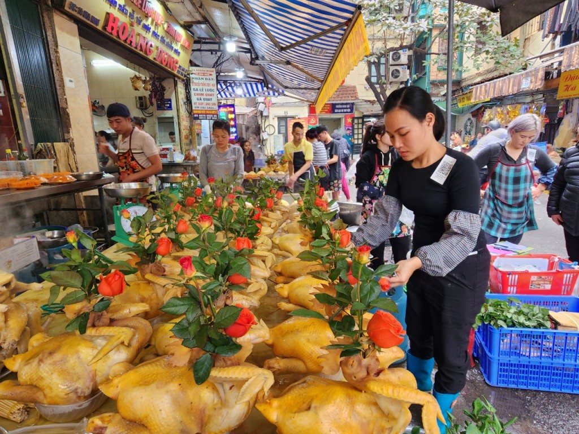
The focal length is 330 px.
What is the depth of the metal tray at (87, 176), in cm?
380.1
